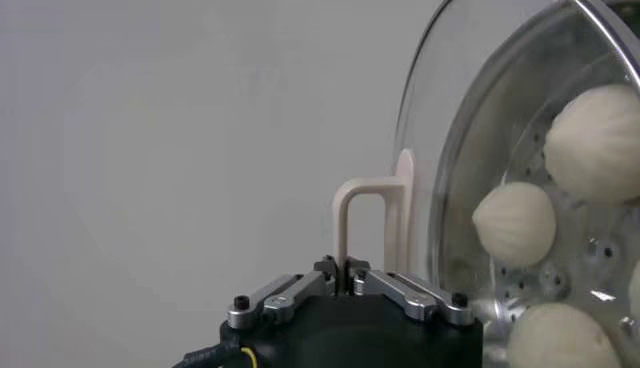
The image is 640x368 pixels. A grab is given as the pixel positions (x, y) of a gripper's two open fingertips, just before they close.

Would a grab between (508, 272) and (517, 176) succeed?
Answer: Yes

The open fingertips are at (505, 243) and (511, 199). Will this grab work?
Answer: No

